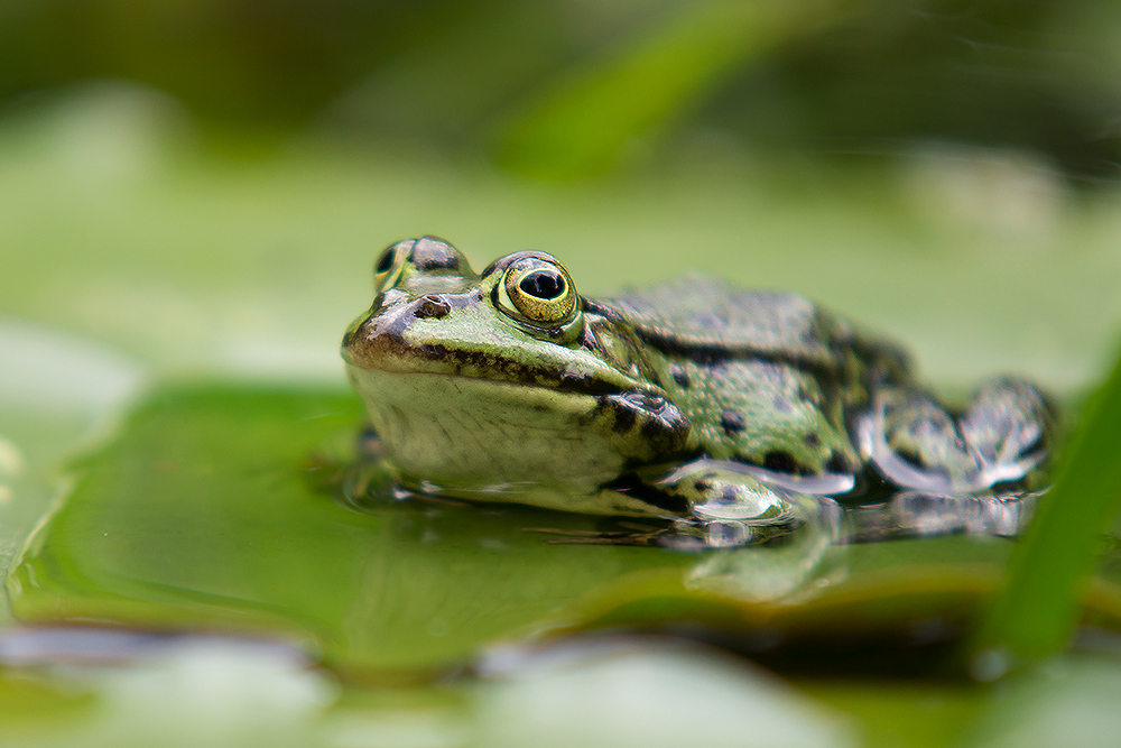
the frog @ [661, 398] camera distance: 11.6 centimetres
